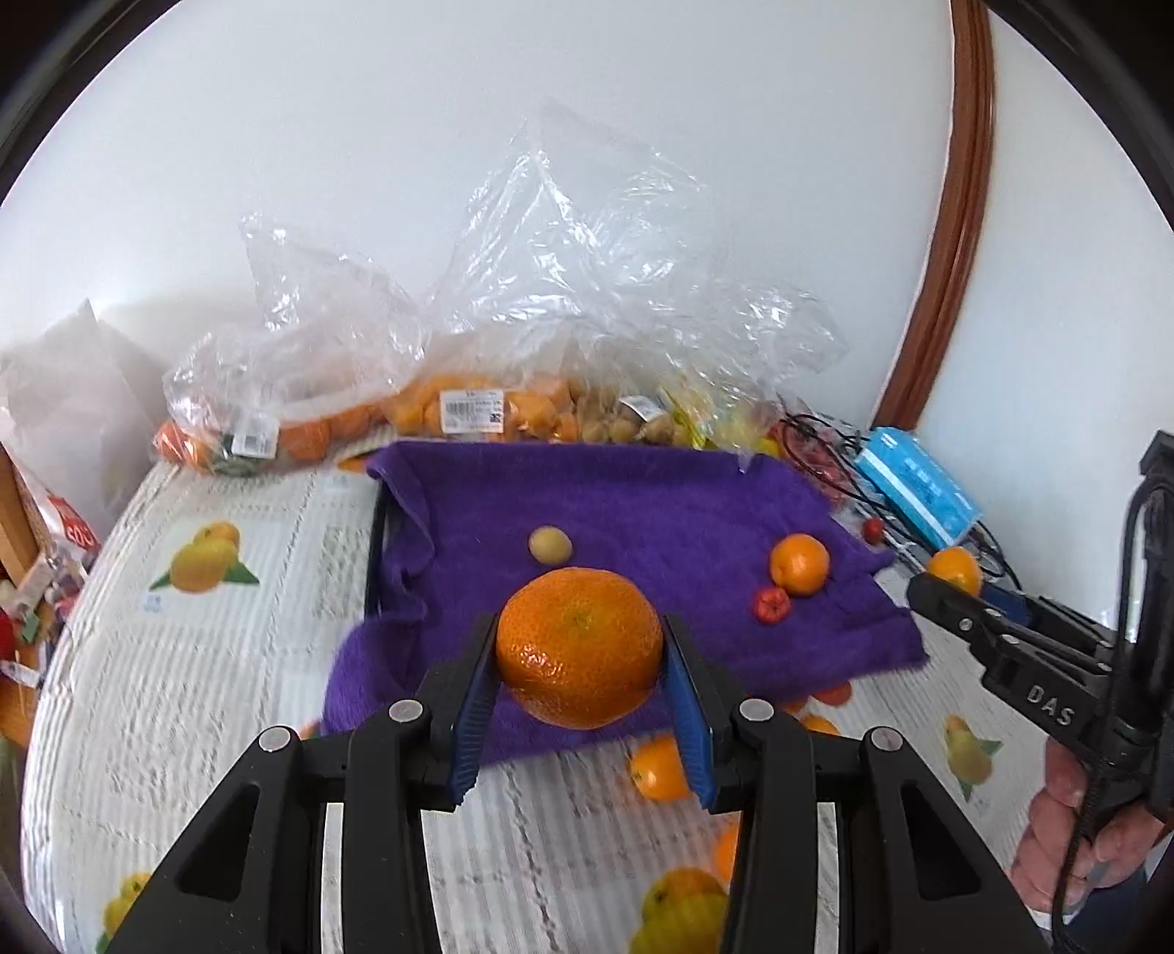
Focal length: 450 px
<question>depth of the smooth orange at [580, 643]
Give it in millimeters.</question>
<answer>97 mm</answer>
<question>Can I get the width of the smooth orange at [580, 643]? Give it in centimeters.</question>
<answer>3.9 cm</answer>
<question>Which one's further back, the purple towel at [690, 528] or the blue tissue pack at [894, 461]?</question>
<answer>the blue tissue pack</answer>
